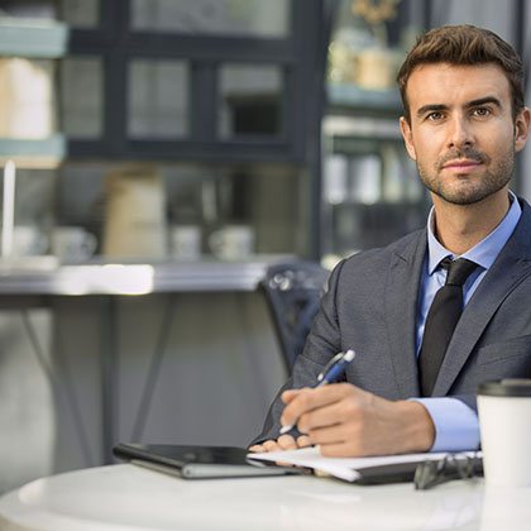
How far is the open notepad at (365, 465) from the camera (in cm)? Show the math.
Endpoints: (248, 458), (482, 465)
Real span ≈ 30.1 cm
Span in pixels = √((482 - 248)² + (465 - 458)²) = 234 px
Focal length ≈ 1500 px
Distance = focal length × real span / span in pixels = 1500 × 30.1 / 234 = 192.9 cm
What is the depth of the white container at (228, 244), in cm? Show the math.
Endpoints: (208, 242), (254, 242)
Real span ≈ 18.4 cm
Span in pixels = 254 - 208 = 46 px
Distance = focal length × real span / span in pixels = 1500 × 18.4 / 46 = 600.0 cm
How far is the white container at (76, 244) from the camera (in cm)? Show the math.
Endpoints: (50, 244), (97, 244)
Real span ≈ 17.8 cm
Span in pixels = 97 - 50 = 47 px
Distance = focal length × real span / span in pixels = 1500 × 17.8 / 47 = 568.1 cm
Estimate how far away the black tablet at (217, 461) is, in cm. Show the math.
Endpoints: (128, 462), (292, 468)
Real span ≈ 22.2 cm
Span in pixels = √((292 - 128)² + (468 - 462)²) = 164 px
Distance = focal length × real span / span in pixels = 1500 × 22.2 / 164 = 203.0 cm
